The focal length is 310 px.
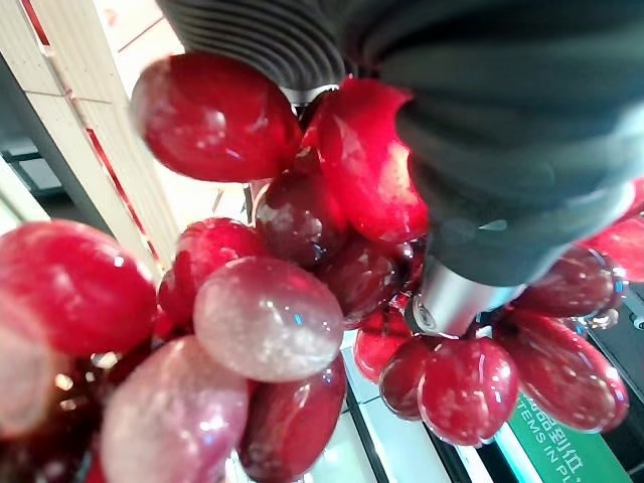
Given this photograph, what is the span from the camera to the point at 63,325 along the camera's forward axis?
0.237 feet

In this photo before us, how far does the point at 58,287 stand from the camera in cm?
7.1

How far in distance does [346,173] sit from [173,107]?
0.131 ft

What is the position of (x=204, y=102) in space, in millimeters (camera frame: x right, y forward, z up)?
(-26, 68, 34)

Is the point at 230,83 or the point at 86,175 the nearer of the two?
the point at 230,83

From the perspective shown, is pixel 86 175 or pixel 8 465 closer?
pixel 8 465

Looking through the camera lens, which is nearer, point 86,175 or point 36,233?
point 36,233

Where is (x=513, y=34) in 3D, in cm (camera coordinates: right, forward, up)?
(2.4, 4.1, 2.9)

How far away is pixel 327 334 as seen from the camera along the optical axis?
0.078m

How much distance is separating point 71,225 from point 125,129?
37.6 cm

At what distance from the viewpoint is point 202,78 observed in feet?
0.223

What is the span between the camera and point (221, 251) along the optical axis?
0.082m

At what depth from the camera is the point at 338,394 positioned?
0.091m

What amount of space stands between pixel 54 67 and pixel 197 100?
0.398 metres

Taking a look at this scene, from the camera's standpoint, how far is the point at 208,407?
0.227 ft

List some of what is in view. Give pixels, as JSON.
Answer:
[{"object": "grapes", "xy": [263, 331]}]

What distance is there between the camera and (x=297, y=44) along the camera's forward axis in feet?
0.217

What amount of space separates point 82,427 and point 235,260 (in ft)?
0.178
